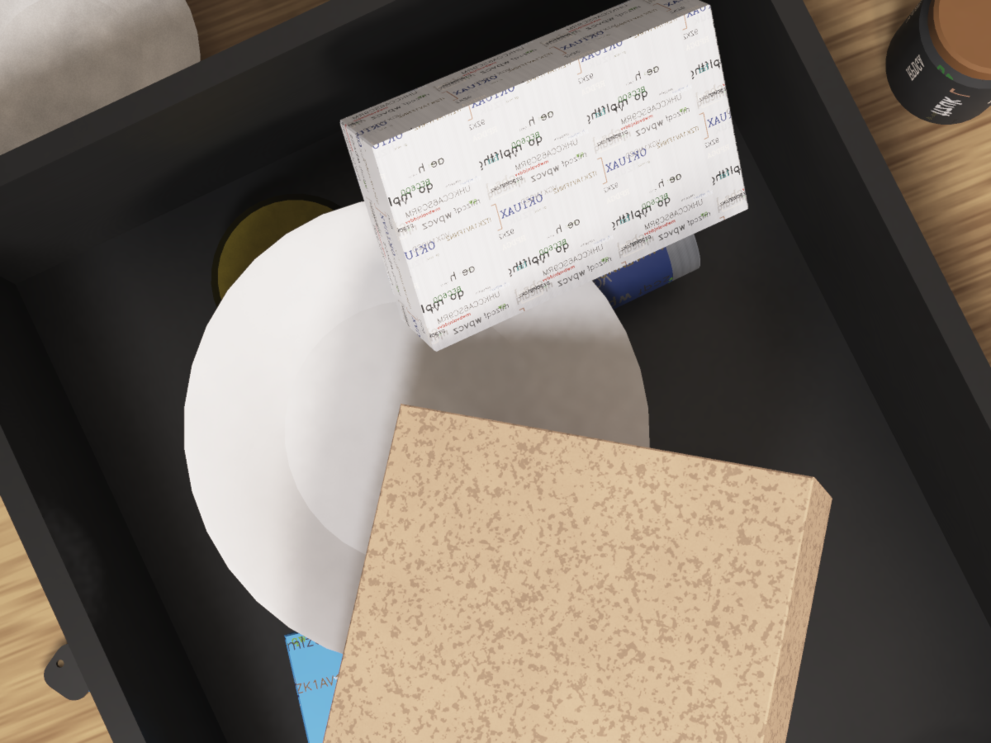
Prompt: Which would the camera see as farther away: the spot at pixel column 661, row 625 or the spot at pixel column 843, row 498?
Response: The spot at pixel column 843, row 498.

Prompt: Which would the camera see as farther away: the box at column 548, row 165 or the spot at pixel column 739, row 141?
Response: The spot at pixel column 739, row 141.

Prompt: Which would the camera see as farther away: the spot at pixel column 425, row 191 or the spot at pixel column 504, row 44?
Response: The spot at pixel column 504, row 44.

